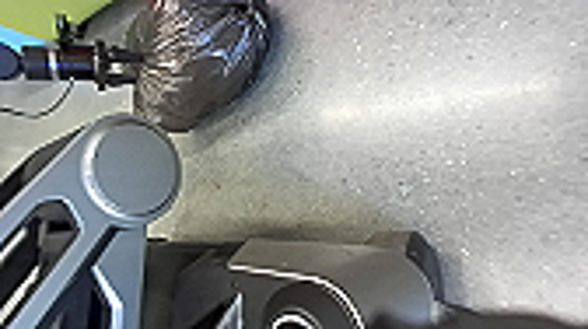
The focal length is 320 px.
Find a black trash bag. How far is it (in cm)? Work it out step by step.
Position in the image: (201, 36)
Edges: (145, 66), (260, 66)
Apparent span = 260 - 145 = 115 px
Physical span ≈ 21.2 cm
Depth = focal length * physical span / apparent span = 320 * 21.2 / 115 = 59.0 cm
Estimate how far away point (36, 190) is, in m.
0.269
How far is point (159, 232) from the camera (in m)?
0.825
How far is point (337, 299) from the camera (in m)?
0.241
